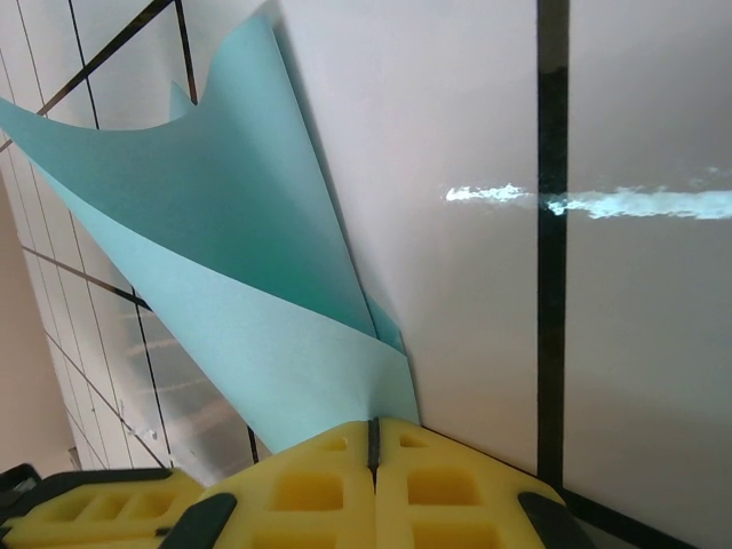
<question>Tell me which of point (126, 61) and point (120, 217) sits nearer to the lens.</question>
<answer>Point (120, 217)</answer>
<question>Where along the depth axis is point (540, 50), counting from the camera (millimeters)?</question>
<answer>55 millimetres</answer>
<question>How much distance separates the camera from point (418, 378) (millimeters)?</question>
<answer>84 millimetres</answer>
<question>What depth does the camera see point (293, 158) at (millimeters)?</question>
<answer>89 millimetres</answer>
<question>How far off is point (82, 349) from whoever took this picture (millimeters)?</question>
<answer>360 millimetres</answer>
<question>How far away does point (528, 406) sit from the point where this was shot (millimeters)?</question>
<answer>68 millimetres</answer>
